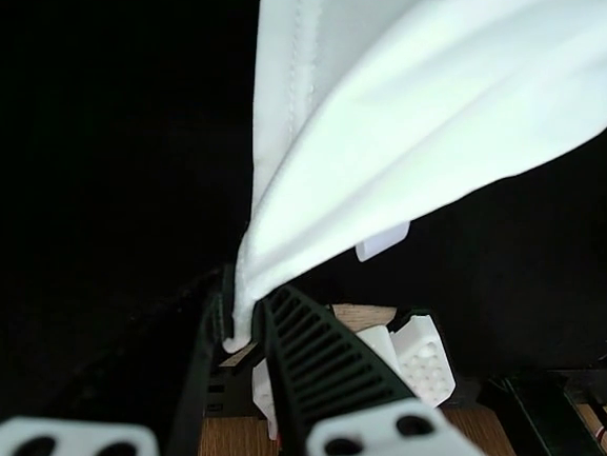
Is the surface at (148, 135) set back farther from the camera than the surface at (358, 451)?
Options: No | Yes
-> Yes
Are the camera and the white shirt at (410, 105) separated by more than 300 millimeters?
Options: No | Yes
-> No
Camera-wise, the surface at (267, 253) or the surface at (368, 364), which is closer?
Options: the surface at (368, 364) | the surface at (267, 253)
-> the surface at (368, 364)
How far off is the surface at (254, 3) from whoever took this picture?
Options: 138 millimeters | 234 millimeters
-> 138 millimeters
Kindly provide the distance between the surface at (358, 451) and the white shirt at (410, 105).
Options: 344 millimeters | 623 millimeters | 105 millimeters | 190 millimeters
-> 105 millimeters
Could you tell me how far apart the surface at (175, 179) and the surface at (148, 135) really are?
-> 18 millimeters.
